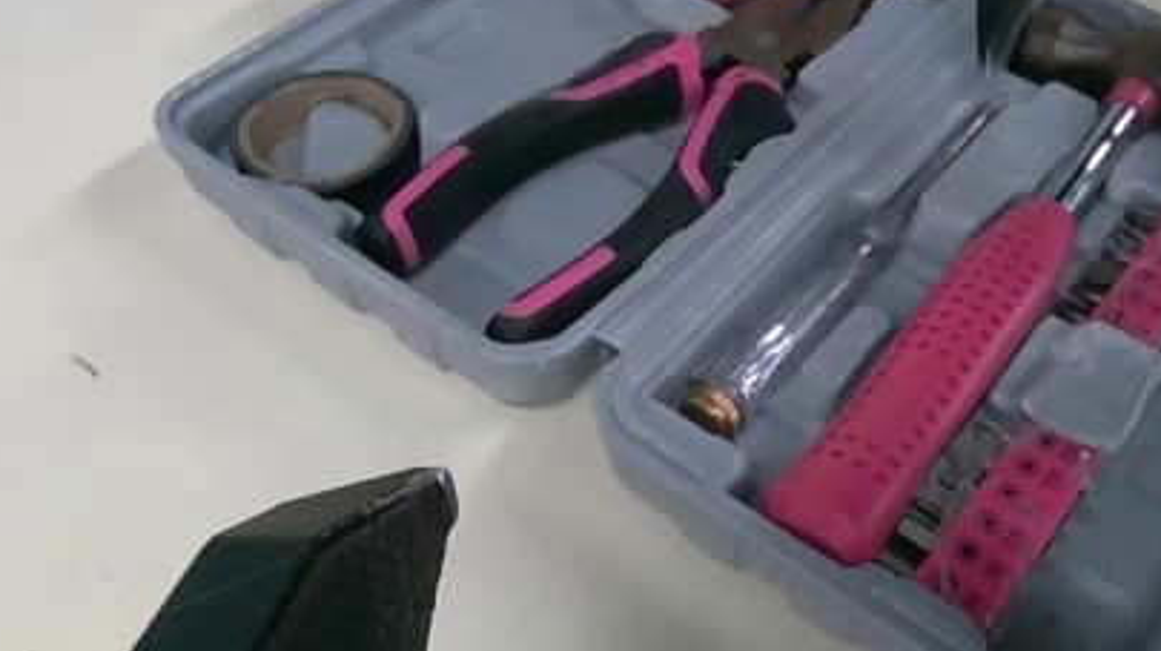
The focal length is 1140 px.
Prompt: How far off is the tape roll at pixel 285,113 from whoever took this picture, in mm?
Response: 271

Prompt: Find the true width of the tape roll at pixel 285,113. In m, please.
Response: 0.04

